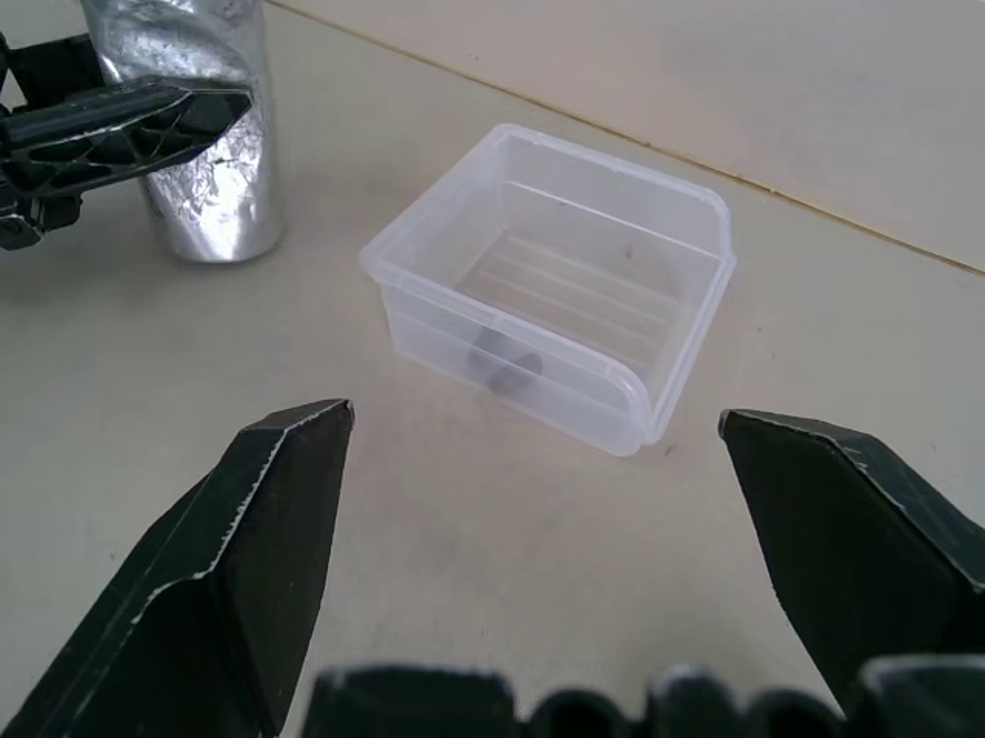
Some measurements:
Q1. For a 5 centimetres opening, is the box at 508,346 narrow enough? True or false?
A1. false

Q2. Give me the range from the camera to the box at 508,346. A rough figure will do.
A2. Roughly 20 centimetres.

